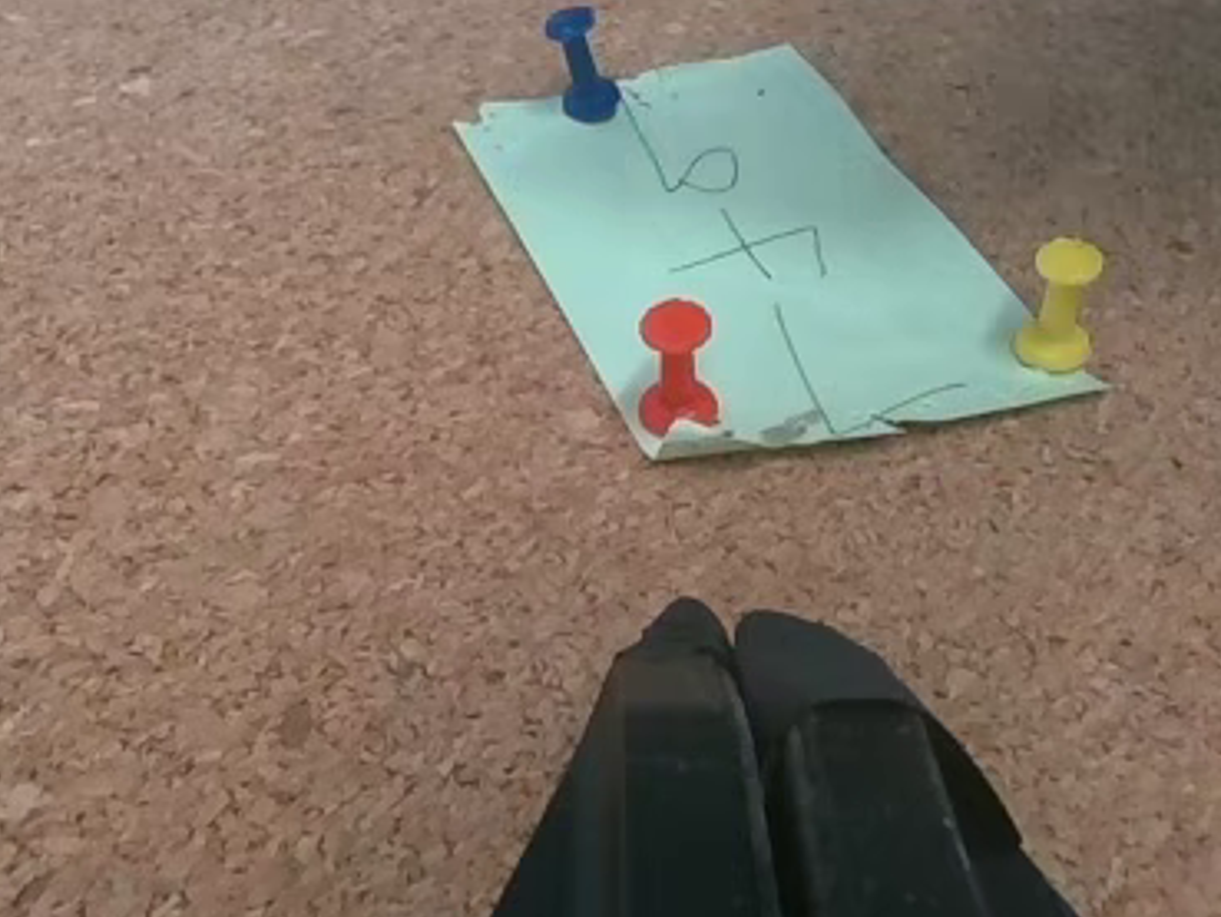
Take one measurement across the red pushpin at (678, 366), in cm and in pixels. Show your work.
Actual size: about 1.2 cm
Endpoints: (678, 299), (678, 418)
Size in the image = 418 - 299 = 119 px
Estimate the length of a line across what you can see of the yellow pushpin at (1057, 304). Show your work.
Actual size: about 1.4 cm
Endpoints: (1048, 368), (1068, 241)
Size in the image = sqrt((1068 - 1048)^2 + (368 - 241)^2) = 129 px
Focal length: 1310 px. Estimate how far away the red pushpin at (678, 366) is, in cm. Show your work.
Distance from the camera = focal length * actual size / size in the image = 1310 * 1.2 / 119 = 13.2 cm
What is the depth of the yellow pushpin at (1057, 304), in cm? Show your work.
Distance from the camera = focal length * actual size / size in the image = 1310 * 1.4 / 129 = 14.2 cm
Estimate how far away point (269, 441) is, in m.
0.13
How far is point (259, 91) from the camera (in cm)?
17.2
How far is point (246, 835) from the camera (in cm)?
9.8
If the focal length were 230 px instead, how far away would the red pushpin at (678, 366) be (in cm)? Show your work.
Distance from the camera = focal length * actual size / size in the image = 230 * 1.2 / 119 = 2.3 cm
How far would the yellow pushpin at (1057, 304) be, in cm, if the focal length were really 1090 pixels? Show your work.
Distance from the camera = focal length * actual size / size in the image = 1090 * 1.4 / 129 = 11.8 cm
